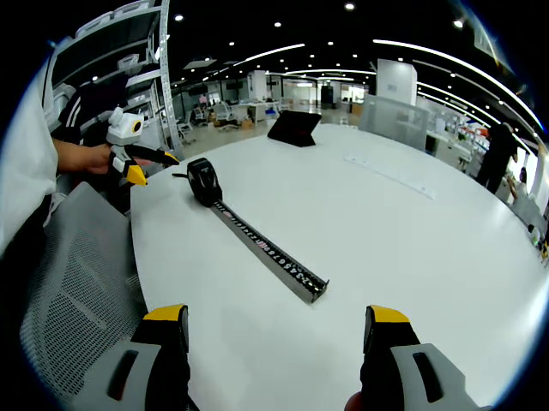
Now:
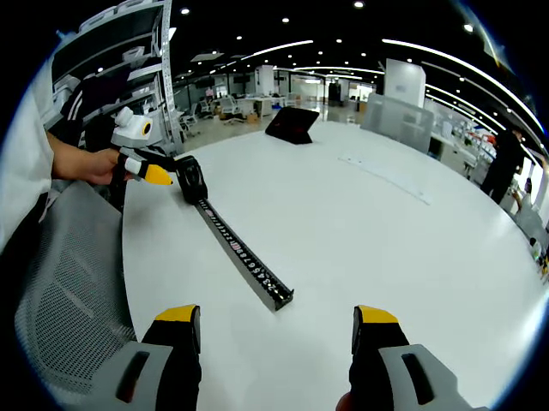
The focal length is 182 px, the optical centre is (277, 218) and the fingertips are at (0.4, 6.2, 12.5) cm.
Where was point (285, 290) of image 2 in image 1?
[319, 282]
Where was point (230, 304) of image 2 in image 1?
[250, 301]
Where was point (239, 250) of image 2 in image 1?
[266, 248]
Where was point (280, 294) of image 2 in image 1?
[315, 286]
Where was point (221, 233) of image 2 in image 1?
[245, 233]
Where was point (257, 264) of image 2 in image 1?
[287, 260]
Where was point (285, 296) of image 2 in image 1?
[320, 288]
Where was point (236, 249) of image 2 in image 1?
[263, 247]
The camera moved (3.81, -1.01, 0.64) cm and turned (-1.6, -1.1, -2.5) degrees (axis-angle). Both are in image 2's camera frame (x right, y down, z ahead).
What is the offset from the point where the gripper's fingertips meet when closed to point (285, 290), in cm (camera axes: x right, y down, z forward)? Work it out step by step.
Same point in image 1: (319, 282)
Lens distortion: small
Corrected for the turn = (319, 282) rotated by (1.6, 1.1, 2.5) degrees = (320, 278)
Disparity in x = 320 - 285 = 35 px
Pixels from centre = 320 - 277 = 43 px
Depth = (focal length * move right - pixels from centre * move ahead) / disparity = (182 * 3.81 - 43 * 0.64) / 35 = (693.42 - 27.52) / 35 = 665.9 / 35 = 19.0 cm
Right of the camera ≈ 0.9 cm
Down from the camera ≈ 8.1 cm
Offset = (right, down, depth) - fingertips = (0.9, 8.1, 19.0) - (0.4, 6.2, 12.5) = (0.5, 1.9, 6.5) cm
Would closing now pinch that exact spot? no
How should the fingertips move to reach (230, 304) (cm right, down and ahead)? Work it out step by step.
Same point in image 1: (250, 301)
Lens distortion: too large to triangulate
Depth ≈ 18.2 cm
Right of the camera ≈ -5.2 cm
Down from the camera ≈ 9.6 cm
Offset = (right, down, depth) - fingertips = (-5.2, 9.6, 18.2) - (0.4, 6.2, 12.5) = (-5.6, 3.4, 5.7) cm
Would closing now pinch that exact spot? no
